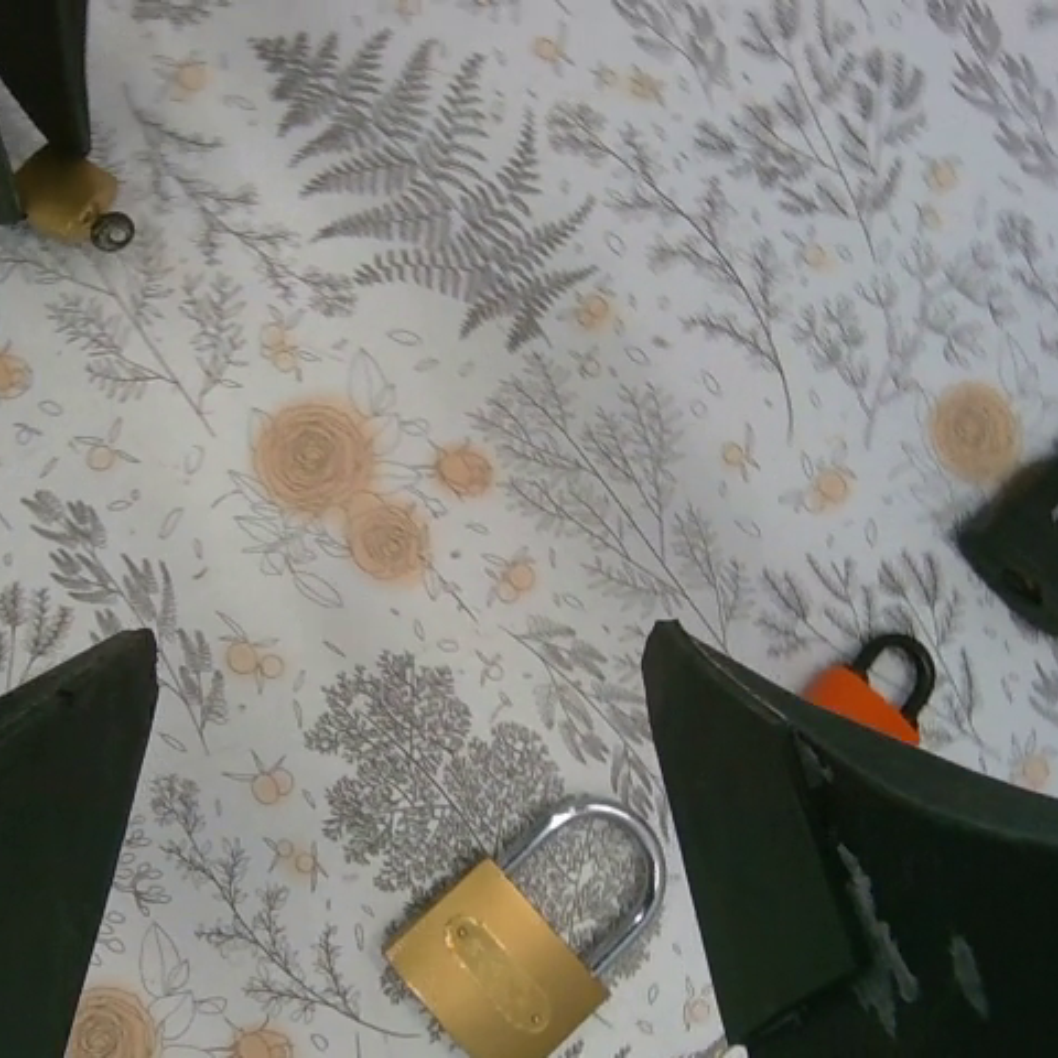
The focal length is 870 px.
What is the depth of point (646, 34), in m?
0.346
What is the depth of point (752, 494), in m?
0.336
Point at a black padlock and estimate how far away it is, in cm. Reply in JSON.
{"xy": [1037, 545], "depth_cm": 32.0}
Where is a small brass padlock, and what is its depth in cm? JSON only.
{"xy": [483, 959], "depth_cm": 29.8}
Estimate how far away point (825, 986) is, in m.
0.086
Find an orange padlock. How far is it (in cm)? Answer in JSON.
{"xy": [840, 688], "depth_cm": 31.7}
